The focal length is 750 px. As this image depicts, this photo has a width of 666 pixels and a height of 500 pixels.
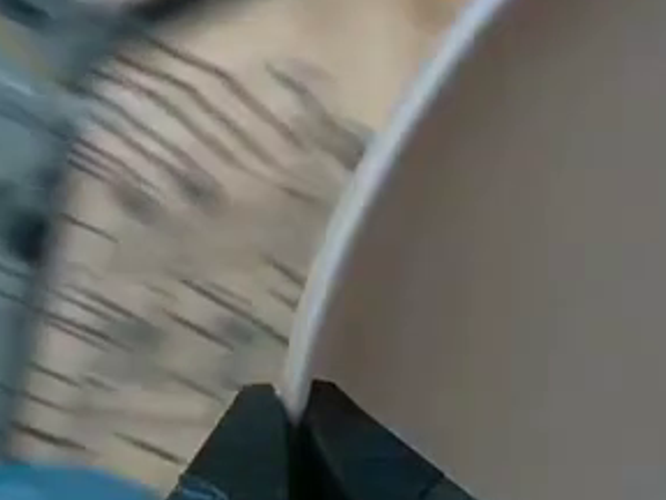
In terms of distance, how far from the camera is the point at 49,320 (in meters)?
0.67

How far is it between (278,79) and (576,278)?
1.879 feet

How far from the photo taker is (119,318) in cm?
62.4

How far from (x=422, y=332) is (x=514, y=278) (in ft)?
0.06

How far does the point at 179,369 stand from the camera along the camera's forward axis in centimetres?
56.2

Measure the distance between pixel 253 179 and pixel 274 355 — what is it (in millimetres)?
169

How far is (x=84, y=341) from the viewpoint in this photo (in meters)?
0.63

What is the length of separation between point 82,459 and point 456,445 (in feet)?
1.69

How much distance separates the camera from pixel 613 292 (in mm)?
126

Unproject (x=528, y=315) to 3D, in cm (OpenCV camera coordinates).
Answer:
(3.0, 1.1, 12.3)

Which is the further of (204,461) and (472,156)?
(472,156)

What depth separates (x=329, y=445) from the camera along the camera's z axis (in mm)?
84

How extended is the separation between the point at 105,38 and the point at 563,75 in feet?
2.67

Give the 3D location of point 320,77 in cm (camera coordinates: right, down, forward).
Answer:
(-1.3, -14.4, 64.3)

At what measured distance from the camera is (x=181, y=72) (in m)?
0.76

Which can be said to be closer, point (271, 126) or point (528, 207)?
point (528, 207)

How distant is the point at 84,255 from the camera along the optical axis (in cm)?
69.4

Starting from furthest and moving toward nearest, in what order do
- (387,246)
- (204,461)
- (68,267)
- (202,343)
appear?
(68,267) > (202,343) > (387,246) > (204,461)

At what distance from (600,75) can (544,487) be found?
0.07 meters

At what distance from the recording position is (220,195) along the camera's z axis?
25.06 inches

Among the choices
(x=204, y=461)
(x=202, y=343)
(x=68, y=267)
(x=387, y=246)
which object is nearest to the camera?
(x=204, y=461)

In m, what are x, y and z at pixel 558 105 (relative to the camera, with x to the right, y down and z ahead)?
(0.032, -0.021, 0.117)

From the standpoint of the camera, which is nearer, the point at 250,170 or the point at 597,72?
the point at 597,72
